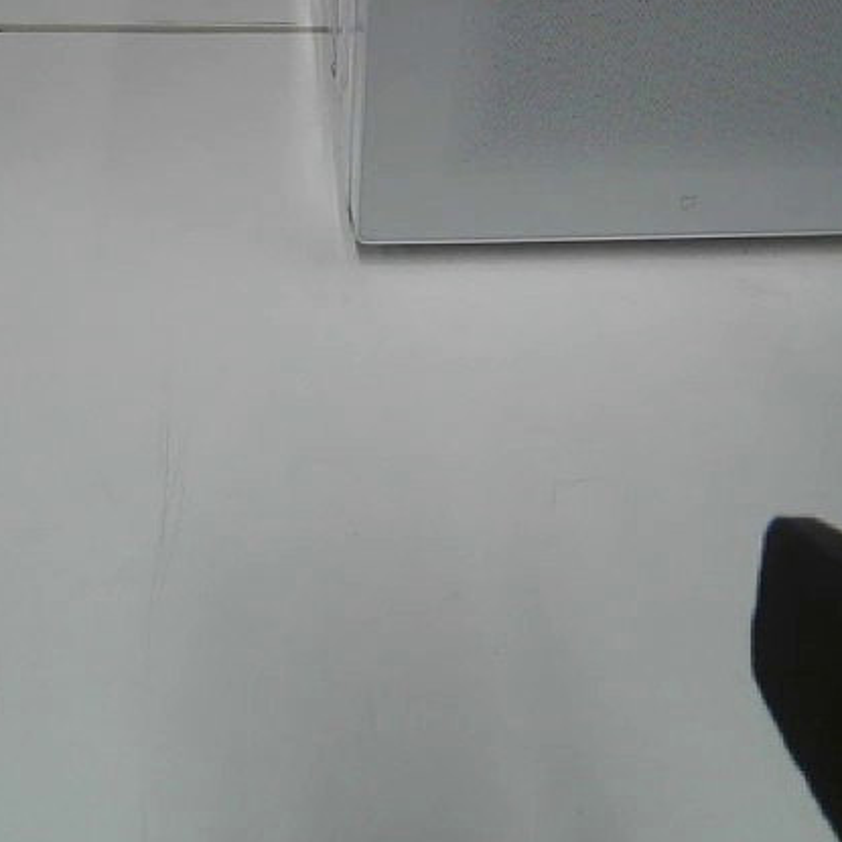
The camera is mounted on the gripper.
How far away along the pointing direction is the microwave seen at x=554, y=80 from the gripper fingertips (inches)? ~14.6 inches
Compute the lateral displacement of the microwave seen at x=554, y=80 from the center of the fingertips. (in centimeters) Right 8.8 centimeters
